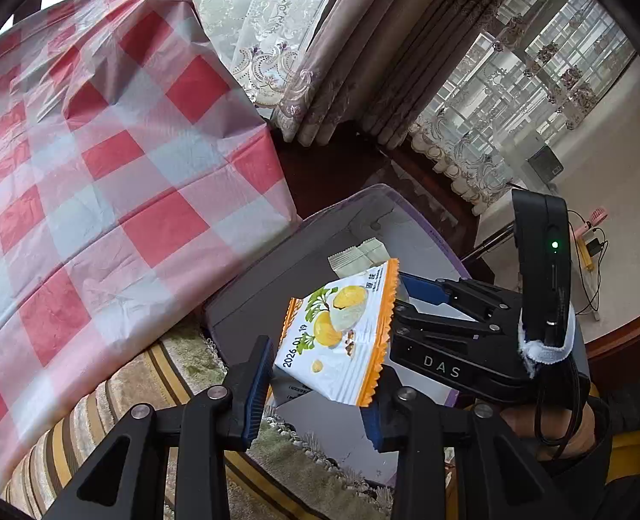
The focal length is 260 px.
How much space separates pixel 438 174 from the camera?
1.566 metres

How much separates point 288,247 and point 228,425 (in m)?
0.229

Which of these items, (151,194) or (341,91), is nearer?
(151,194)

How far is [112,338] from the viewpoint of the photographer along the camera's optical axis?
12.2cm

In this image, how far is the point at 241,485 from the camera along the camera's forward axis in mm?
82

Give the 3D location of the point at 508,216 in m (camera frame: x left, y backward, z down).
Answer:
(-1.051, -1.187, -0.256)

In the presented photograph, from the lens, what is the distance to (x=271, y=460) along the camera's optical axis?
10.2 cm

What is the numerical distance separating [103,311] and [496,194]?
1.797m

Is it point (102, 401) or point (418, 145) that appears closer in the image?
point (102, 401)

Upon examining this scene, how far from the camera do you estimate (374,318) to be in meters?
0.089

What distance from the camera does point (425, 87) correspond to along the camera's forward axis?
1.111m

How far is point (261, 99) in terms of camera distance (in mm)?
1009

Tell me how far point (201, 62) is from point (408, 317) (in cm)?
28.4

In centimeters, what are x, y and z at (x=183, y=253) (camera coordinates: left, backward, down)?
(9.7, -17.0, -0.6)

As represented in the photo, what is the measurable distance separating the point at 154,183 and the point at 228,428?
0.203 metres

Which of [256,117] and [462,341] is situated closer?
[462,341]

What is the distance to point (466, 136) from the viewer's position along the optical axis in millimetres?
1277

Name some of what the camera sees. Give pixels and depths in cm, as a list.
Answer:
- orange-edged snack packet [341, 335]: 9.2 cm
